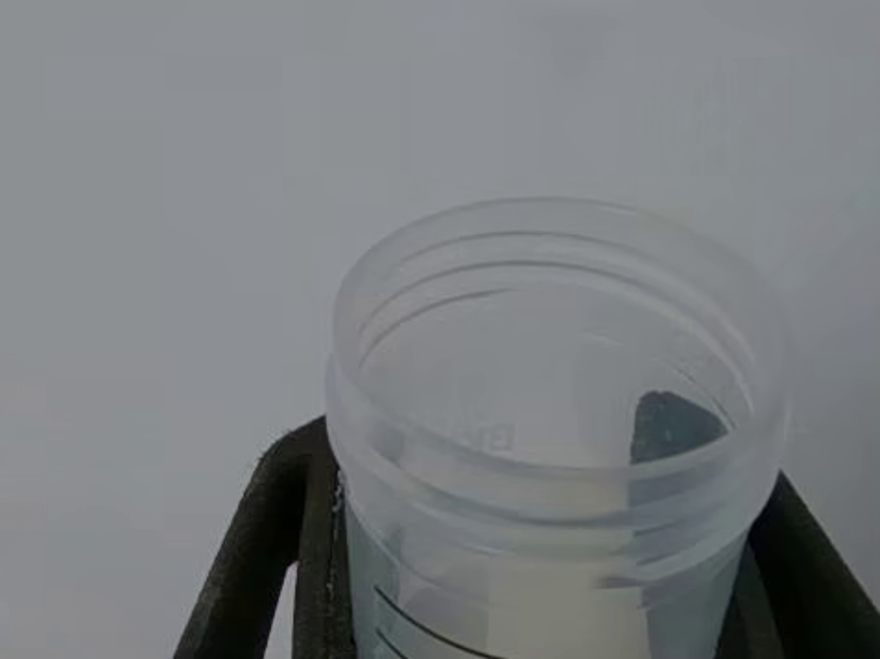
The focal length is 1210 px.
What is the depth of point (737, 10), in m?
0.224
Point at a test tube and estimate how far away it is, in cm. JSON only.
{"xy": [543, 552], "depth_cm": 9.1}
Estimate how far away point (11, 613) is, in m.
0.328
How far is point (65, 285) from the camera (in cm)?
25.9
